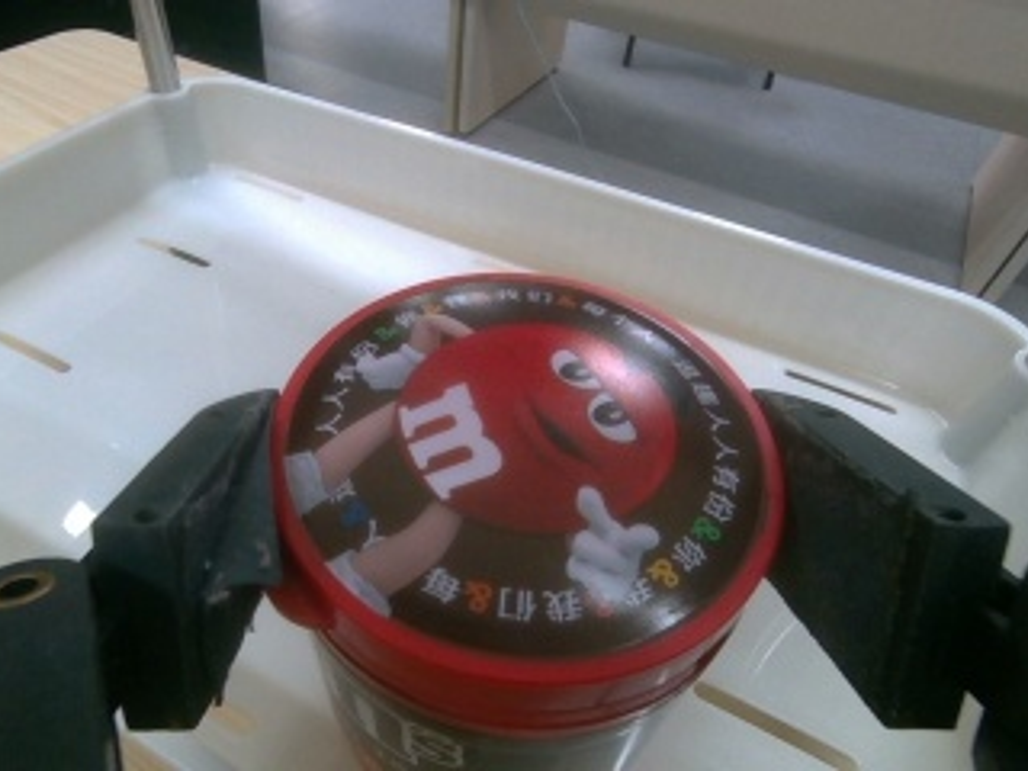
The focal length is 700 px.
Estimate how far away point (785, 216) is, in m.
1.563
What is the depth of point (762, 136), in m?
1.822
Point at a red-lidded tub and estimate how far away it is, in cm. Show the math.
Position in the image: (525, 483)
Edges: (281, 522), (779, 522)
Size in the image = 779 - 281 = 498 px
Physical size ≈ 5.6 cm
Distance = focal length * physical size / size in the image = 700 * 5.6 / 498 = 7.9 cm
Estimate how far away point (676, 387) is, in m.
0.091
